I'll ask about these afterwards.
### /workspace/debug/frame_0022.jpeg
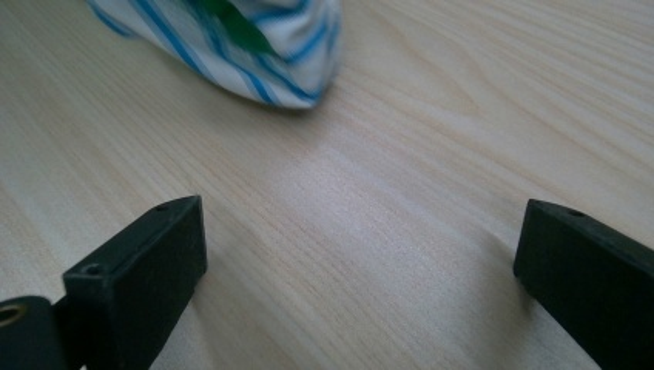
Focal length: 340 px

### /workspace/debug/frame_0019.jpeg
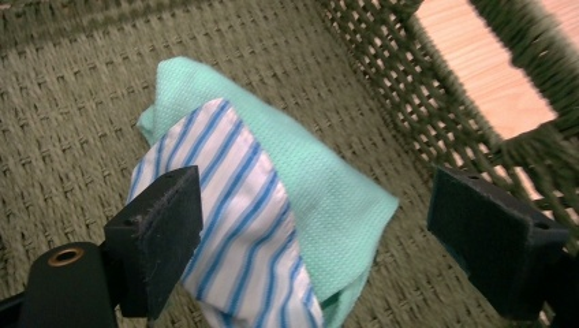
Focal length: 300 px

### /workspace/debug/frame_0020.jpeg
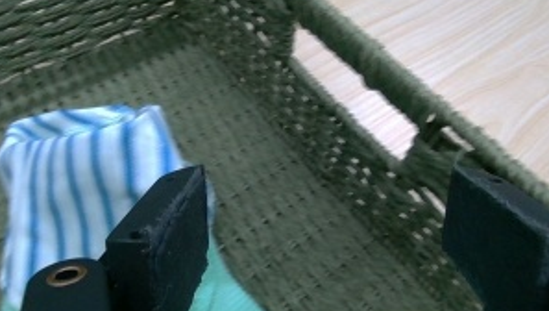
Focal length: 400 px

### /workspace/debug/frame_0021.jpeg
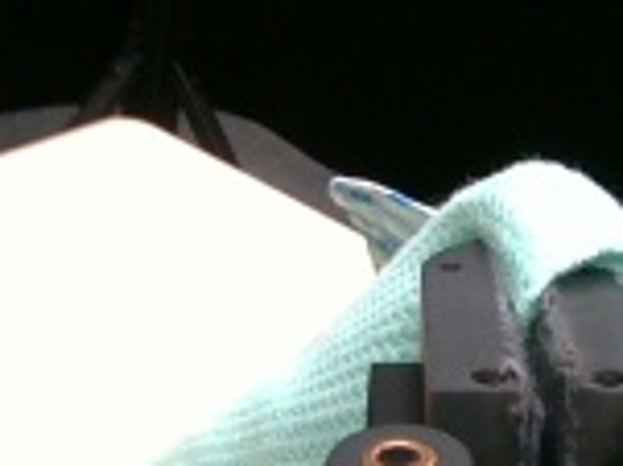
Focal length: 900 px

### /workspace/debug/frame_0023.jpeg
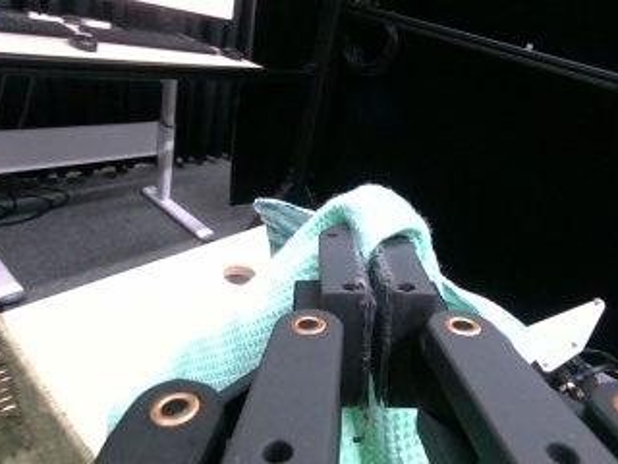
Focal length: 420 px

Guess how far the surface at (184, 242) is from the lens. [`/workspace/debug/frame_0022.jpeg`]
Approx. 0.074 metres.
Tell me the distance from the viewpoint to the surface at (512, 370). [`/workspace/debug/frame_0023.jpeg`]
Approx. 0.060 metres.
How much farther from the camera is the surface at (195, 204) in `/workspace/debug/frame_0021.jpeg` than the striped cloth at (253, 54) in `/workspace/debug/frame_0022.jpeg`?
0.502 metres.
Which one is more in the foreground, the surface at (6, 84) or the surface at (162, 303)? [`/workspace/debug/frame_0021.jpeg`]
The surface at (162, 303).
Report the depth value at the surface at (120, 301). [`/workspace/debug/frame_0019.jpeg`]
Approx. 0.064 metres.
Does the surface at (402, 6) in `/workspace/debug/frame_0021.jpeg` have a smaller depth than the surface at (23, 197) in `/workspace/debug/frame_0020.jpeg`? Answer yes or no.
No.
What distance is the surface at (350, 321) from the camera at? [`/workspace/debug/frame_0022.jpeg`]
Approx. 0.092 metres.
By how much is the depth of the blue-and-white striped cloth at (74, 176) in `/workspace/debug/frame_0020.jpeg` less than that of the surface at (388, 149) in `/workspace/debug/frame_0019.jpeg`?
0.049 metres.
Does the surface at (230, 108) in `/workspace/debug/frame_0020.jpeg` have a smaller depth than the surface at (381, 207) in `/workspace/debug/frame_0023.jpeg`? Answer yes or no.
No.
